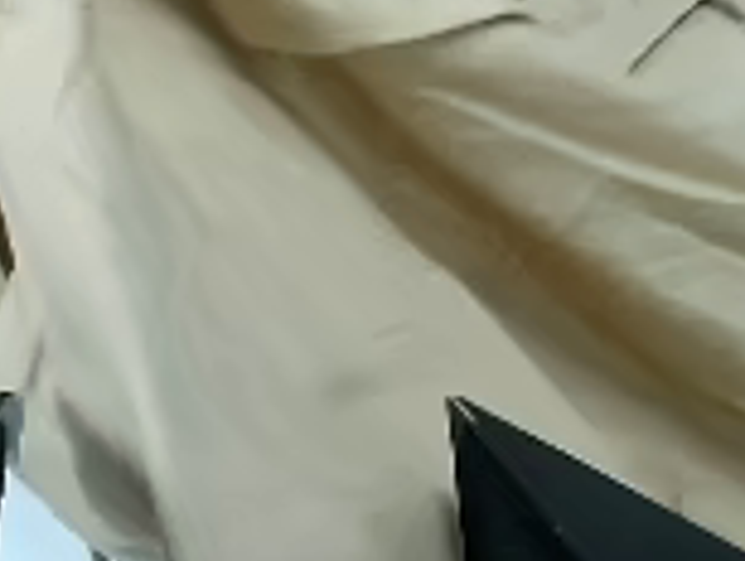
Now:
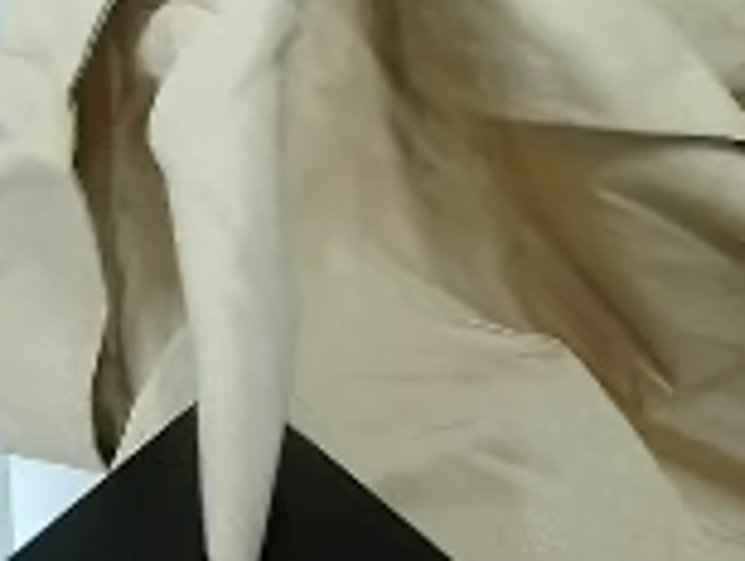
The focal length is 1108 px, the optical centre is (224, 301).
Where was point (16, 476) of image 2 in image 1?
out of view
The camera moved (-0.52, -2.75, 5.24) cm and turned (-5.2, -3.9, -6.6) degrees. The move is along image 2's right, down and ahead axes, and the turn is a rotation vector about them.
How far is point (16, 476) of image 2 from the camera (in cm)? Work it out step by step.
Same point in image 1: out of view, so can't triangulate
Estimated depth ≈ 48.0 cm
